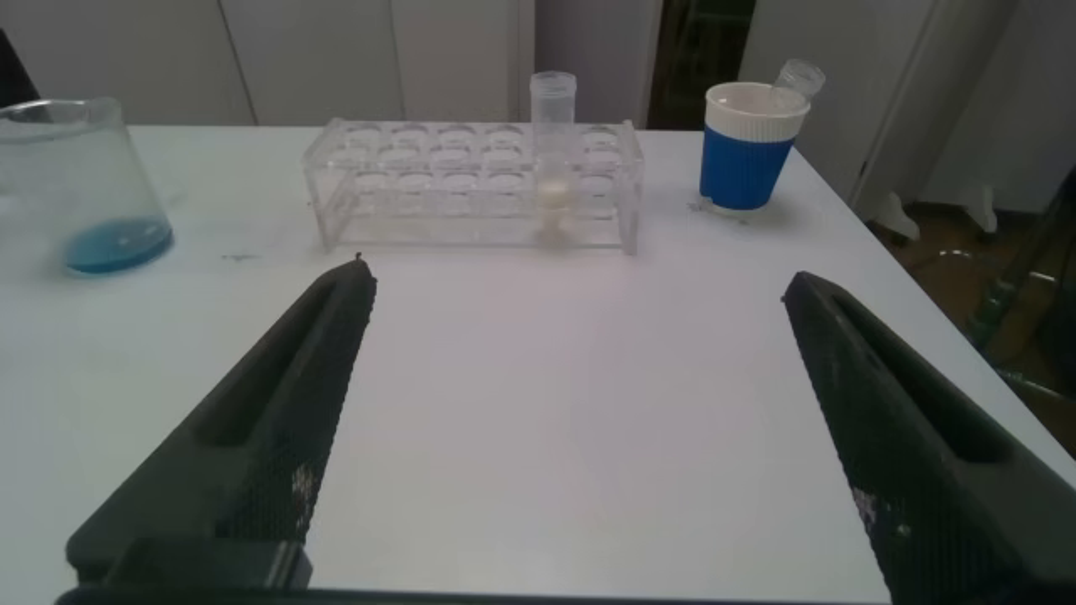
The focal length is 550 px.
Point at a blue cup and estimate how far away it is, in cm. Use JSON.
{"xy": [752, 115], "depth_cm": 39.6}
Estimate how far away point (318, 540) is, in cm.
24.3
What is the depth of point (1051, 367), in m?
1.240
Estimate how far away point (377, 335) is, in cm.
34.3
